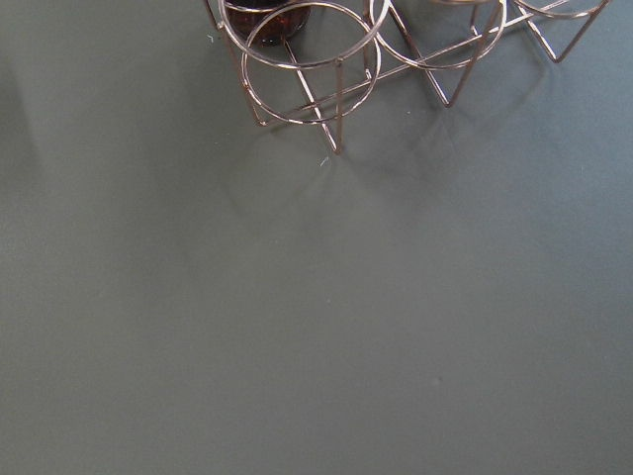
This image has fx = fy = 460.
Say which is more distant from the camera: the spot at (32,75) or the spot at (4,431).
Depth comparison of the spot at (32,75) and the spot at (4,431): the farther is the spot at (32,75).
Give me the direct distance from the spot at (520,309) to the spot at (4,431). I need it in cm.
As the crow flies, the spot at (520,309) to the spot at (4,431) is 36.0 cm.
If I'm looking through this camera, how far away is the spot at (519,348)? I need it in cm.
From the viewpoint of this photo, the spot at (519,348) is 30.5 cm away.
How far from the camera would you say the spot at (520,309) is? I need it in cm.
The spot at (520,309) is at a depth of 31.1 cm.
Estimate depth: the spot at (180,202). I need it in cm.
Relative to the camera, the spot at (180,202) sits at a depth of 33.9 cm.
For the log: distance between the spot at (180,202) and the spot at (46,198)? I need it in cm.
Measured point to point, the spot at (180,202) and the spot at (46,198) are 10.3 cm apart.
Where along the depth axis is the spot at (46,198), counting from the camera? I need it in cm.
The scene depth at the spot at (46,198) is 34.5 cm.
